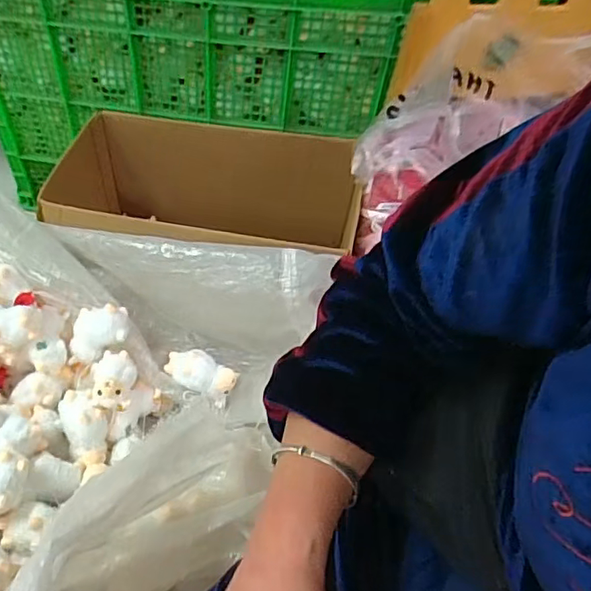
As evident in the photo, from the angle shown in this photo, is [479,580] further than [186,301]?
No

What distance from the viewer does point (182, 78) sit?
1003mm

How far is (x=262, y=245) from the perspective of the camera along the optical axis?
0.842 m

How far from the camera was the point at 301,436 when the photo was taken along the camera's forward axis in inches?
13.88

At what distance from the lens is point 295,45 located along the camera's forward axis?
95.6 cm

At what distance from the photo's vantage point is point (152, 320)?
3.024 ft

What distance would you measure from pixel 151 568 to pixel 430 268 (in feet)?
1.582

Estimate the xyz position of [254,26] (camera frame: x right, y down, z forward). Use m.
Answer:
(-0.080, -0.425, 0.931)

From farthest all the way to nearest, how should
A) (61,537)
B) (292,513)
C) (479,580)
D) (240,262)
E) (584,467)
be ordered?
(240,262)
(61,537)
(479,580)
(292,513)
(584,467)

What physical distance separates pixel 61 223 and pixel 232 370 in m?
0.381

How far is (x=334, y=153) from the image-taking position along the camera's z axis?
40.97 inches

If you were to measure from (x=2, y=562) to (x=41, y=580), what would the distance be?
0.209 m

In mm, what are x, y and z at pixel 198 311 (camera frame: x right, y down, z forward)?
(-166, 31, 867)

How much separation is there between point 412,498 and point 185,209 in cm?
79.6

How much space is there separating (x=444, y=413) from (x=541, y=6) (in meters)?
0.697

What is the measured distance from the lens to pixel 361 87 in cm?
100.1

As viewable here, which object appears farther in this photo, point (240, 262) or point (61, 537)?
point (240, 262)

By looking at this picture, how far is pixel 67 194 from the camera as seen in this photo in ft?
3.381

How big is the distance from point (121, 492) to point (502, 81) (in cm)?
80.0

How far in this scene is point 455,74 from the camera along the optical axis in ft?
2.949

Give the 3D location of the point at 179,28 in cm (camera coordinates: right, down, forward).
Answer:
(-20.7, -44.0, 94.3)

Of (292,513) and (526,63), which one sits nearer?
(292,513)

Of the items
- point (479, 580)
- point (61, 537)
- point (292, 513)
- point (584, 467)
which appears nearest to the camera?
point (584, 467)
